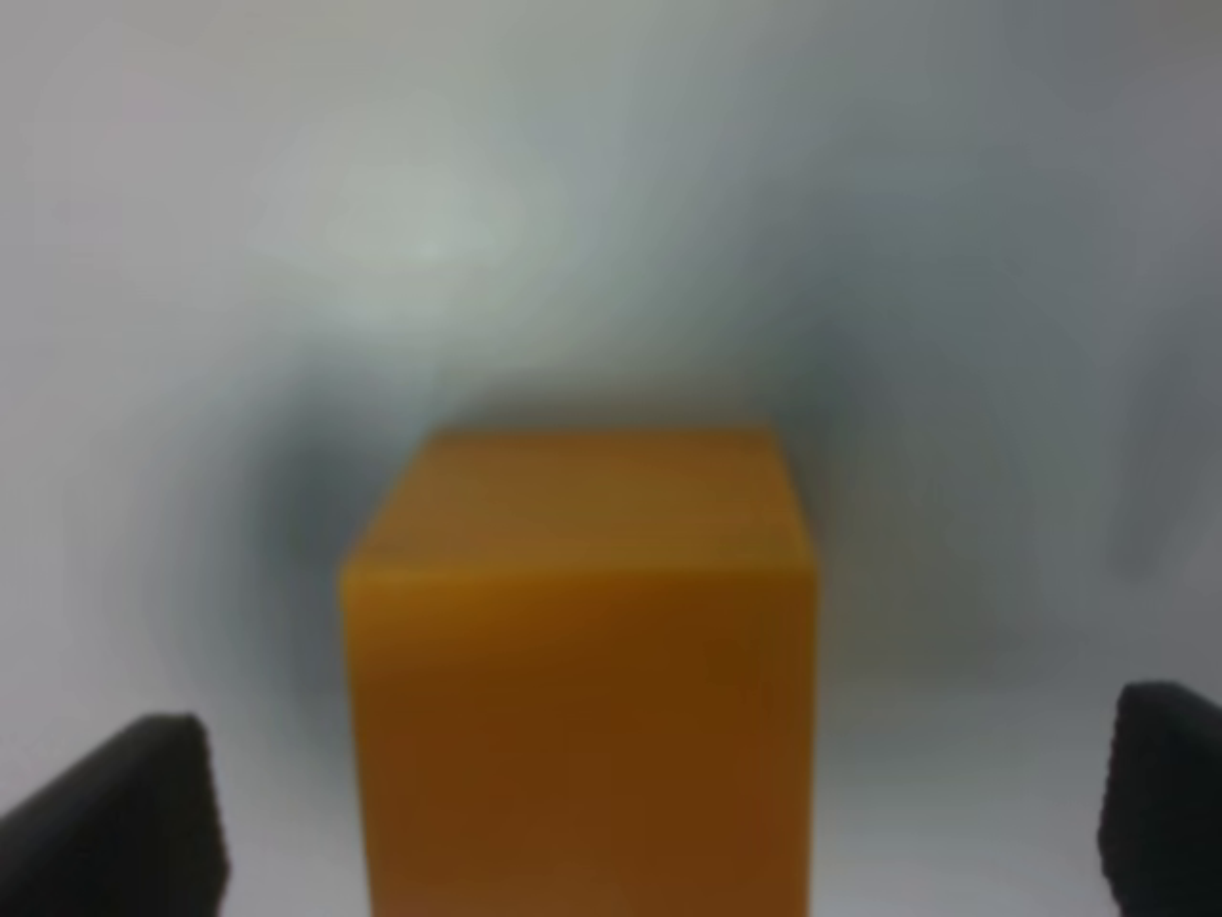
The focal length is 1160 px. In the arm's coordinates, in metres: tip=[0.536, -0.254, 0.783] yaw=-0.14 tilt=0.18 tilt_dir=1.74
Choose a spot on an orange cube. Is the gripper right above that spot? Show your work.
Orange cube: pixel (583, 633)
Where the gripper would land: (639, 749)
Error right in the image ≈ -0.005 m
Error up in the image ≈ 0.015 m
Image right, in the arm's axes = (cos(yaw), sin(yaw)) = (cos(-0.14), sin(-0.14)) = (0.990, -0.140)
Image up, in the arm's axes = (-sin(yaw), cos(yaw)) = (0.140, 0.990)
Move = error right * image right + error up * image up = -0.005 * (0.990, -0.140) + 0.015 * (0.140, 0.990) = (-0.003, 0.016) m
Goal = tip + move = (0.536, -0.254) + (-0.003, 0.016) = (0.533, -0.238) m
Distance to move = sqrt((-0.003)^2 + 0.016^2) = 0.016 m
Lined up (within 0.02 m)? 0.016 < 0.02, so yes
